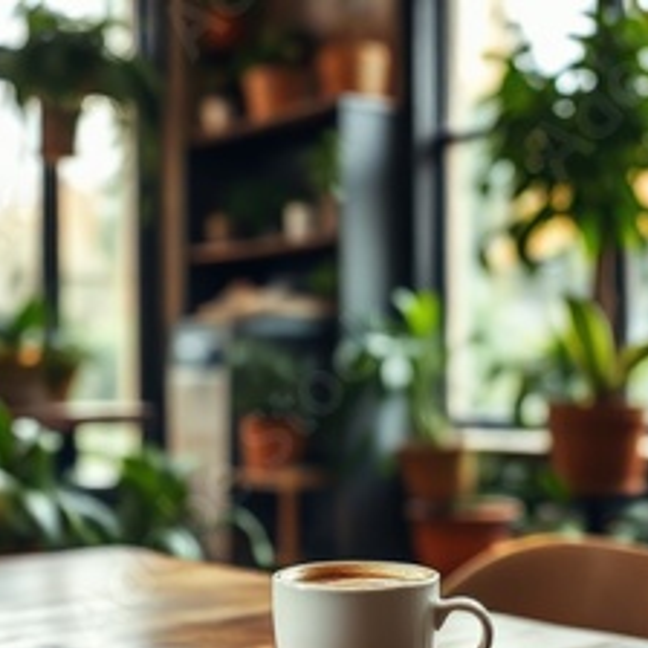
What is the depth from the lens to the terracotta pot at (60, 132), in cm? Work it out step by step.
Edge pixels: (57, 102), (57, 162)
Actual span parallel to the image plane ~ 14.7 cm
Apparent span = 162 - 102 = 60 px
Focal length ~ 1370 px
Depth = focal length * actual span / apparent span = 1370 * 14.7 / 60 = 335.6 cm
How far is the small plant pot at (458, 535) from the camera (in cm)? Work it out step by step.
Edge pixels: (410, 515), (520, 515)
Actual span parallel to the image plane ~ 34.6 cm
Apparent span = 520 - 410 = 110 px
Depth = focal length * actual span / apparent span = 1370 * 34.6 / 110 = 430.9 cm
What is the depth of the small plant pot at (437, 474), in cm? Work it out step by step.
Edge pixels: (402, 474), (476, 474)
Actual span parallel to the image plane ~ 24.1 cm
Apparent span = 476 - 402 = 74 px
Depth = focal length * actual span / apparent span = 1370 * 24.1 / 74 = 446.2 cm
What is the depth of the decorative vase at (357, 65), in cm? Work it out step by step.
Edge pixels: (315, 65), (391, 65)
Actual span parallel to the image plane ~ 27.5 cm
Apparent span = 391 - 315 = 76 px
Depth = focal length * actual span / apparent span = 1370 * 27.5 / 76 = 495.7 cm
